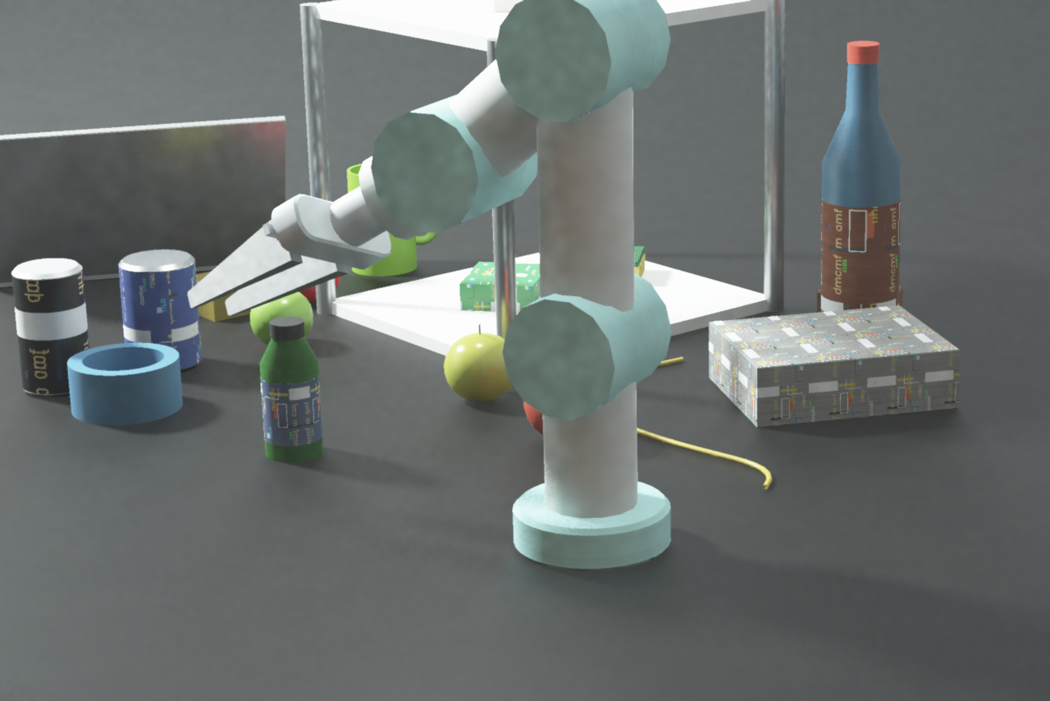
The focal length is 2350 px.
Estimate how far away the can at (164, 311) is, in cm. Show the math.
True span ~ 7.3 cm
Edges: (123, 314), (198, 309)
Span in pixels = sqrt((198 - 123)**2 + (314 - 309)**2) = 75 px
Depth = focal length * true span / span in pixels = 2350 * 7.3 / 75 = 228.7 cm
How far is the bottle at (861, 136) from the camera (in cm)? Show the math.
True span ~ 25.6 cm
Edges: (860, 307), (863, 41)
Span in pixels = sqrt((863 - 860)**2 + (307 - 41)**2) = 266 px
Depth = focal length * true span / span in pixels = 2350 * 25.6 / 266 = 226.2 cm
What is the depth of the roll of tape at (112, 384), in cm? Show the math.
True span ~ 10.0 cm
Edges: (70, 388), (179, 379)
Span in pixels = sqrt((179 - 70)**2 + (388 - 379)**2) = 109 px
Depth = focal length * true span / span in pixels = 2350 * 10.0 / 109 = 215.6 cm
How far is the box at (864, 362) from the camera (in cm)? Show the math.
True span ~ 23.9 cm
Edges: (709, 376), (959, 355)
Span in pixels = sqrt((959 - 709)**2 + (376 - 355)**2) = 251 px
Depth = focal length * true span / span in pixels = 2350 * 23.9 / 251 = 223.8 cm
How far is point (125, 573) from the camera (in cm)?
180.9
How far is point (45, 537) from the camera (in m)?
1.888
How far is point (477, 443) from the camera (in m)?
2.077
